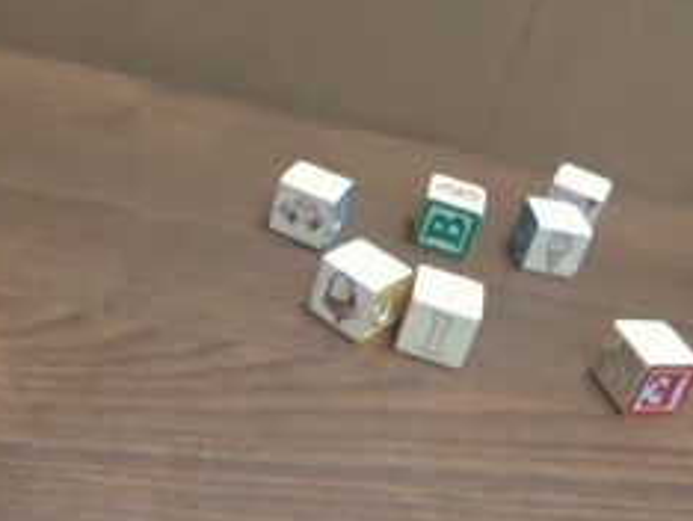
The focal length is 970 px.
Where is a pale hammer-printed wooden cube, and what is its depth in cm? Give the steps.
Pixel: (362, 282)
Edges: (320, 267), (399, 314)
Size in pixels = sqrt((399 - 320)^2 + (314 - 267)^2) = 92 px
Real size ≈ 4.0 cm
Distance from the camera = focal length * real size / size in pixels = 970 * 4.0 / 92 = 42.2 cm
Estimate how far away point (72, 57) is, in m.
0.616
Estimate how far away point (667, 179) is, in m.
0.649
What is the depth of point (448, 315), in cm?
41.0
